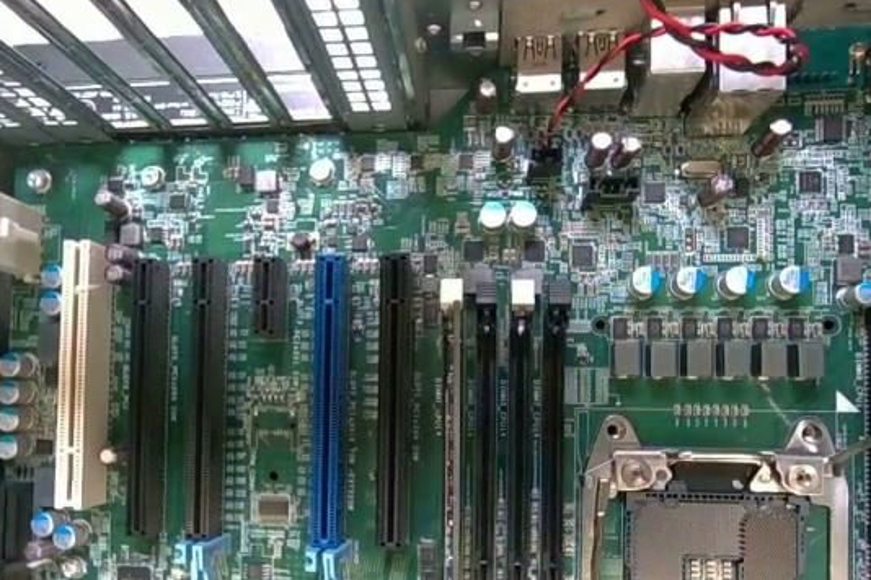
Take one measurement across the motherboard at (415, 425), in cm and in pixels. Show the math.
True size ≈ 27.0 cm
Edges: (0, 426), (865, 425)
Size in the image = √((865 - 0)² + (426 - 425)²) = 865 px
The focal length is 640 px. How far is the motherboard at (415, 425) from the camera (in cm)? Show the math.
Distance from the camera = focal length × true size / size in the image = 640 × 27.0 / 865 = 20.0 cm
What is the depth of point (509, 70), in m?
0.200
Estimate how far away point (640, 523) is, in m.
0.193
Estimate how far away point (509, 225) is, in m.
0.199
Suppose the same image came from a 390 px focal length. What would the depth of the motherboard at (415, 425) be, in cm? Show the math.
Distance from the camera = focal length × true size / size in the image = 390 × 27.0 / 865 = 12.2 cm
